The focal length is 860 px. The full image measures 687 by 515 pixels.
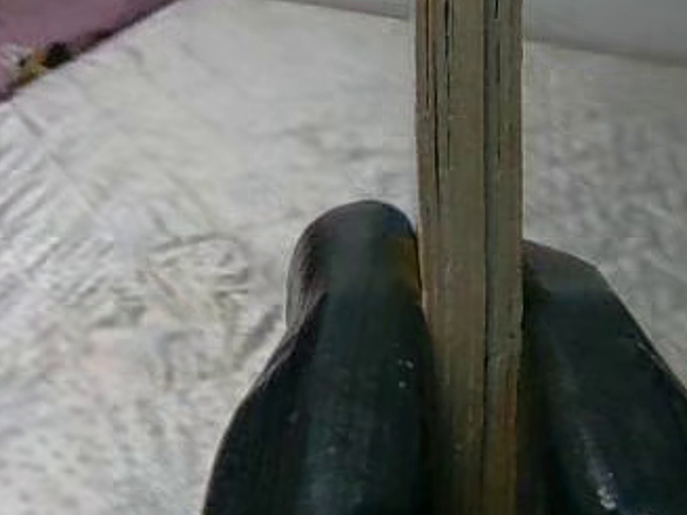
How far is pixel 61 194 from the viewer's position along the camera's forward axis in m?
0.904

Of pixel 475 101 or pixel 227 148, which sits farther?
pixel 227 148

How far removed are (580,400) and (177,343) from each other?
675 mm

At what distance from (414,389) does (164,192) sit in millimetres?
882

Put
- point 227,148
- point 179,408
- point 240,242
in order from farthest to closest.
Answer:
point 227,148
point 240,242
point 179,408

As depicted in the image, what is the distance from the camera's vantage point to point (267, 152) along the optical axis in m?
1.021

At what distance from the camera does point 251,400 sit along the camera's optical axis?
2.72 inches

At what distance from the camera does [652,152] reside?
3.672ft

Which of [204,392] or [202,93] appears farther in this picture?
[202,93]

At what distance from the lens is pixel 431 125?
70 millimetres

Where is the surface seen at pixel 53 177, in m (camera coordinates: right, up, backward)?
(-0.314, 0.087, -0.933)

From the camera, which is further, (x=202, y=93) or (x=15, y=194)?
(x=202, y=93)

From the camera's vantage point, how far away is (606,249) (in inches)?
35.33

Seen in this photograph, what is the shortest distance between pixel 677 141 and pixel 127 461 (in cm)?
87.5

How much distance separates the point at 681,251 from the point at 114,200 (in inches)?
23.93

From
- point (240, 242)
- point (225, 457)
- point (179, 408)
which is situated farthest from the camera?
point (240, 242)

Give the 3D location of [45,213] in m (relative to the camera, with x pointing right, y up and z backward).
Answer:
(-0.300, 0.045, -0.871)

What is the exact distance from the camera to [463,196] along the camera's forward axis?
6.9cm

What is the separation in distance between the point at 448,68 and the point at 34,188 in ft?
2.972

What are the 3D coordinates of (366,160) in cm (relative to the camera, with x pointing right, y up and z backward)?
(2.7, 11.7, -102.0)

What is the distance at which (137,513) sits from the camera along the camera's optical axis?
57.3 cm

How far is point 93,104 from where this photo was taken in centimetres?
109.7
